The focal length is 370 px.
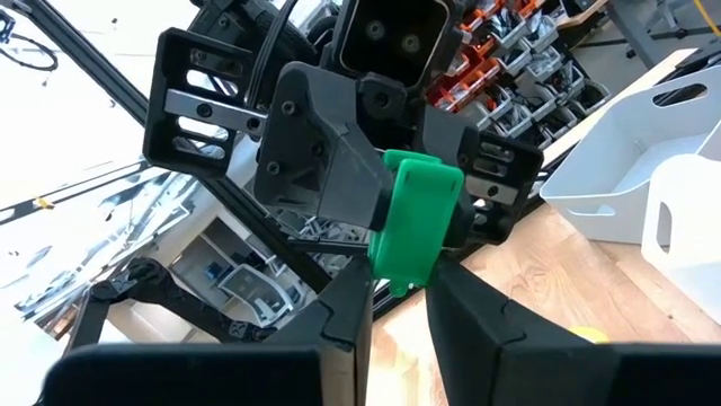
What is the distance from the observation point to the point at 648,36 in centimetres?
213.4

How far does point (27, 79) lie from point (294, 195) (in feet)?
9.322

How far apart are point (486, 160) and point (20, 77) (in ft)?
9.337

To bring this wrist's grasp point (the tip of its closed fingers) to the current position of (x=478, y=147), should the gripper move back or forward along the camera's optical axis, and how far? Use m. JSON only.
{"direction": "forward", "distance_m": 0.060}

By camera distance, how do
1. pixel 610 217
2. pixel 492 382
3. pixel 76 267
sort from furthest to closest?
1. pixel 76 267
2. pixel 610 217
3. pixel 492 382

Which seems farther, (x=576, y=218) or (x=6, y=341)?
(x=6, y=341)

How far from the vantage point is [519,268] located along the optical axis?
51.3 cm

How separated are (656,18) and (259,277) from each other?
4079mm

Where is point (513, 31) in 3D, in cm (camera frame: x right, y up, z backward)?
(80.5, 92.9, -192.3)

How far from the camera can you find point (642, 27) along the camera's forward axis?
83.71 inches

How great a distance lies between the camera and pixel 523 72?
6.673 ft

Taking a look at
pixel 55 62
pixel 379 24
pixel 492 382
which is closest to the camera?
pixel 492 382

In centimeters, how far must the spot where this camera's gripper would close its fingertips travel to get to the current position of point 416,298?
59.8

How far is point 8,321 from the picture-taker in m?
3.645

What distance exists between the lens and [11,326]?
3.640m

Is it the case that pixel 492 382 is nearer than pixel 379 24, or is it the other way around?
pixel 492 382

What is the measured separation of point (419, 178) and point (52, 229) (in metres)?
4.745

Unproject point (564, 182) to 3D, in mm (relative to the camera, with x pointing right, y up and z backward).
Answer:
(260, 30, -464)

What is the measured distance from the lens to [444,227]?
0.095 m

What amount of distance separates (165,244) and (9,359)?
170.7cm

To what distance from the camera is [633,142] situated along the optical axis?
1.610 ft

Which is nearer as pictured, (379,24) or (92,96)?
(379,24)

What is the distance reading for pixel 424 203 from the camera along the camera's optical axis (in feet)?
0.307

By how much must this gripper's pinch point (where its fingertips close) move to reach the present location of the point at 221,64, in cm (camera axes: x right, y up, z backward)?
(-7.1, 7.9, -4.7)

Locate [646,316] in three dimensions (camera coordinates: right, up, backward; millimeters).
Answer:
(256, -100, -324)

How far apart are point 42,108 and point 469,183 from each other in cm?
311.6

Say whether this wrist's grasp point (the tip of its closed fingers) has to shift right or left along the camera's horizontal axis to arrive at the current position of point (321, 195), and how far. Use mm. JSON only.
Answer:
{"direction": "left", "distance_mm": 25}
